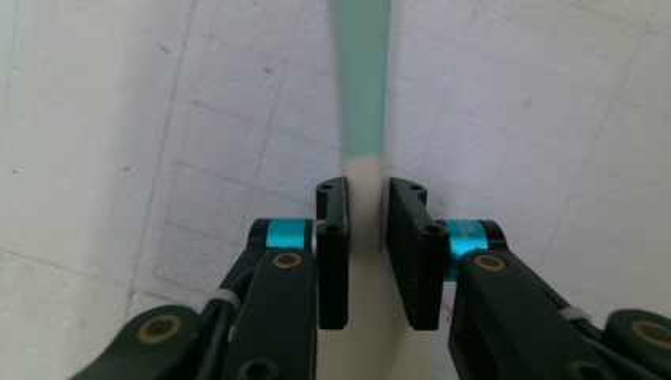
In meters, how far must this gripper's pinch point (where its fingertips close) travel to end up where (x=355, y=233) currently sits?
0.019

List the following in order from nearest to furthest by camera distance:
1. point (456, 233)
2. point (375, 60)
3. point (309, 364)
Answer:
point (309, 364) → point (456, 233) → point (375, 60)

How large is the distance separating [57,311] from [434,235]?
0.130 meters

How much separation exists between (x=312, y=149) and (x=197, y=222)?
45 millimetres

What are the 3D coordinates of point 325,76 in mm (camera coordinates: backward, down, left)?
(-102, -34, 3)

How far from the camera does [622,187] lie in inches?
4.16

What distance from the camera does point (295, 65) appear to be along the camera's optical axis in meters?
0.102

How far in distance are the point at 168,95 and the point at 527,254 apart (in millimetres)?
123

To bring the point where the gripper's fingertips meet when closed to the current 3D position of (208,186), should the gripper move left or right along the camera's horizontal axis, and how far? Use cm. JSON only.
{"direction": "left", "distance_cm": 5.0}

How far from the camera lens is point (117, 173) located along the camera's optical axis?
0.109 metres

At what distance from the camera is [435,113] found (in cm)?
10.3

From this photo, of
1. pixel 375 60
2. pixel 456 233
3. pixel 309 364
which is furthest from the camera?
pixel 375 60

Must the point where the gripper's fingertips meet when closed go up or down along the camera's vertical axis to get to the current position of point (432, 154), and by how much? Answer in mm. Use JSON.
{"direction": "up", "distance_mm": 18}

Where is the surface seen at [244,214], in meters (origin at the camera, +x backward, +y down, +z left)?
(-0.110, 0.008, 0.029)

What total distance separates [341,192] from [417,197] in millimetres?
19

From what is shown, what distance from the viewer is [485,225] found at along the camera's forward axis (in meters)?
0.078

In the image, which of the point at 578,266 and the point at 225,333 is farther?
the point at 578,266

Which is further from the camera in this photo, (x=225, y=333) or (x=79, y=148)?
(x=79, y=148)

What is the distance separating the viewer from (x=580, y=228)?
0.108 meters

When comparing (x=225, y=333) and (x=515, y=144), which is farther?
(x=515, y=144)

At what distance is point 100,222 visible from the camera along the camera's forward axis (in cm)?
11.2

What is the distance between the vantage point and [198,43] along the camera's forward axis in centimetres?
10.1

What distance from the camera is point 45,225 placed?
11.3cm

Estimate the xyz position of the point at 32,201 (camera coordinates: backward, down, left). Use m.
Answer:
(-0.111, 0.004, 0.099)

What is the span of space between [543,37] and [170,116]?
11.3cm

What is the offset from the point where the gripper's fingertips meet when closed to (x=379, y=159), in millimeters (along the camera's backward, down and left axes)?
(14, -16, -3)

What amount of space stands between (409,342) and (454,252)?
0.042 meters
